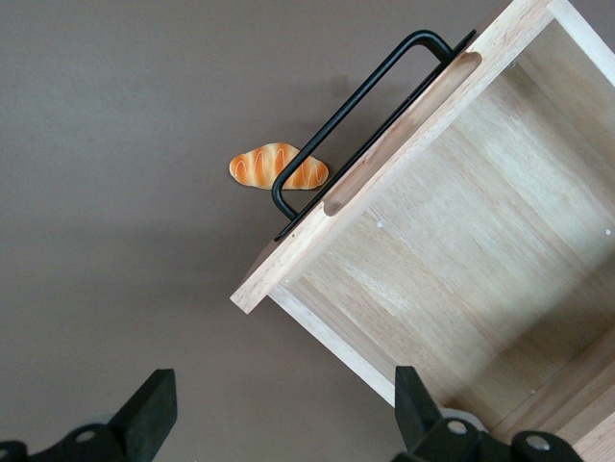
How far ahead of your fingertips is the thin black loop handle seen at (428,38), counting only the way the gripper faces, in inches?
approximately 5.0 inches
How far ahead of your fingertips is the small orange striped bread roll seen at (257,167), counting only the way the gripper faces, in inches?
approximately 13.5 inches
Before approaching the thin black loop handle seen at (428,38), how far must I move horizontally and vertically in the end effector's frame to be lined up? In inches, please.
right by 3.8 inches, up by 6.8 inches
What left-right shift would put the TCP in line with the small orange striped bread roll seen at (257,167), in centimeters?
left by 5.5 centimeters
